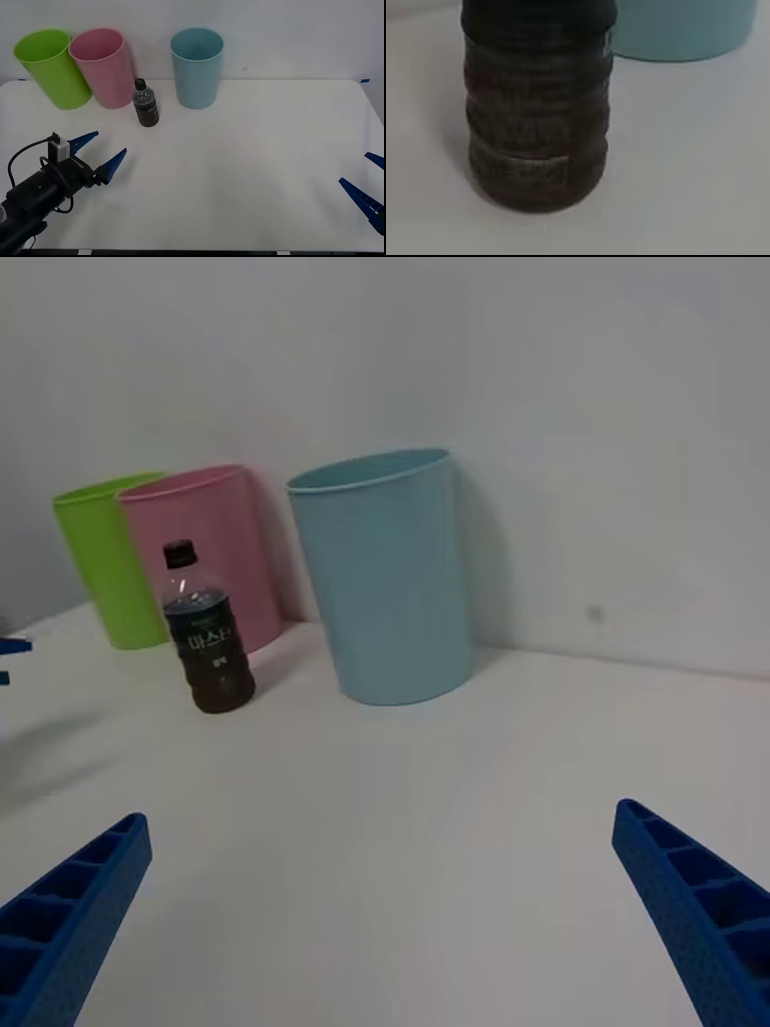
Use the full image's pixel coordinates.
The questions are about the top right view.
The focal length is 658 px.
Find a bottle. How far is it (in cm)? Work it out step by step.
Position in the image: (542, 9)
Edges: (462, 4), (615, 4)
Size in pixels = 615 - 462 = 153 px
Physical size ~ 6.4 cm
Depth = focal length * physical size / size in pixels = 658 * 6.4 / 153 = 27.5 cm
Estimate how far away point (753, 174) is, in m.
0.352
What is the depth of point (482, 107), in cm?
29.2
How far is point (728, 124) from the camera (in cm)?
39.1
